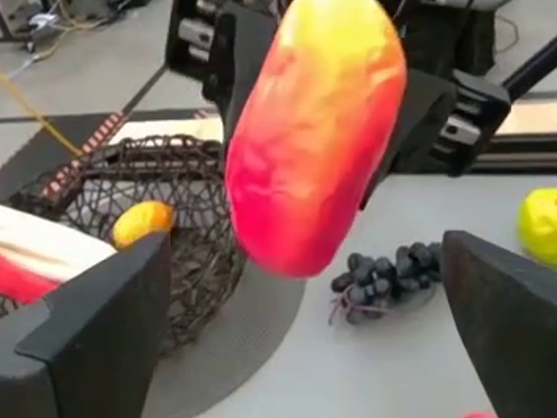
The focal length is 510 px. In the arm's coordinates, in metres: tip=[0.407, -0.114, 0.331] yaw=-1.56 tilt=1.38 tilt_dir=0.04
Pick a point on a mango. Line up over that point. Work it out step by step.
Mango: at (306, 190)
Going straight down, the gripper lands: below the image
Error right in the image ≈ 0.001 m
Error up in the image ≈ 0.075 m
Image right, in the arm's axes = (cos(yaw), sin(yaw)) = (cos(-1.56), sin(-1.56)) = (0.011, -1.000)
Image up, in the arm's axes = (-sin(yaw), cos(yaw)) = (1.000, 0.011)
Move = error right · image right + error up · image up = 0.001 · (0.011, -1.000) + 0.075 · (1.000, 0.011) = (0.075, 0.000) m
Target = tip + move = (0.407, -0.114) + (0.075, 0.000) = (0.482, -0.114) m
Length of the move = √(0.075² + 0.000²) = 0.075 m
Lined up already (within 0.02 m)? 0.075 ≥ 0.02, so no
